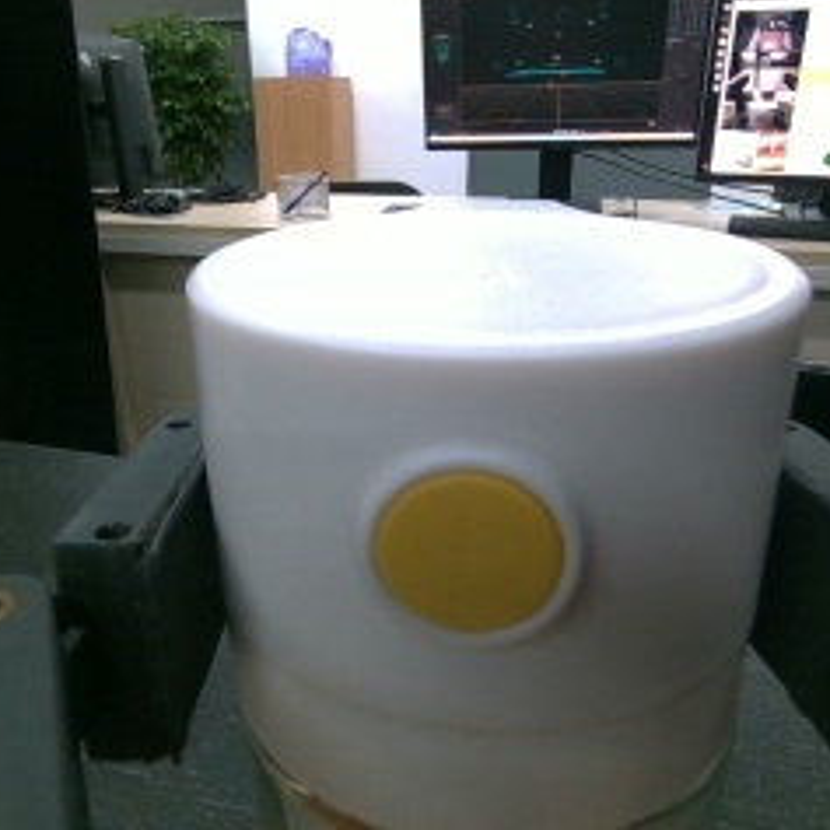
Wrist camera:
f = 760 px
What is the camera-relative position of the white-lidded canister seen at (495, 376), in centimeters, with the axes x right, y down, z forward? (0.7, -0.2, 5.6)
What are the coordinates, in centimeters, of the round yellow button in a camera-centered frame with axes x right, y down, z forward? (0.5, 1.1, 6.0)
